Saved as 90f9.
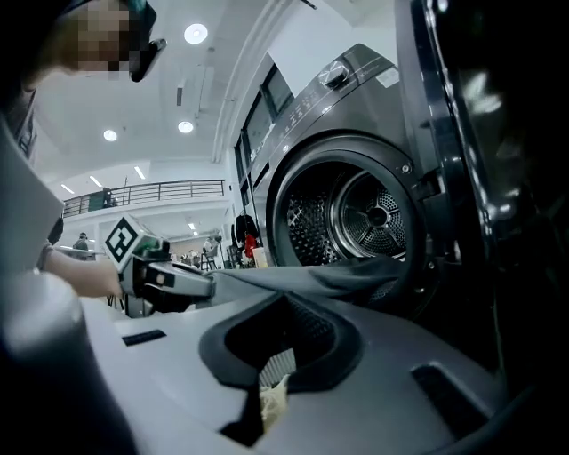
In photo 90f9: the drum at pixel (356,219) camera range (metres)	0.7
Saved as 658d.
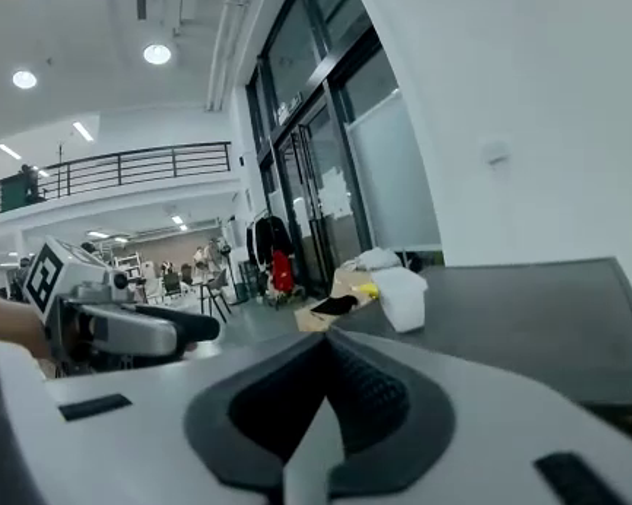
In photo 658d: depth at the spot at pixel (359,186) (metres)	2.0
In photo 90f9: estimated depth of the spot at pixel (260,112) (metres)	3.1
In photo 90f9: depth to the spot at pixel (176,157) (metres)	4.5
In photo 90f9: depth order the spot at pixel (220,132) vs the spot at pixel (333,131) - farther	spot at pixel (220,132)
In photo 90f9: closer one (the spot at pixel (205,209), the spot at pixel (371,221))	spot at pixel (371,221)
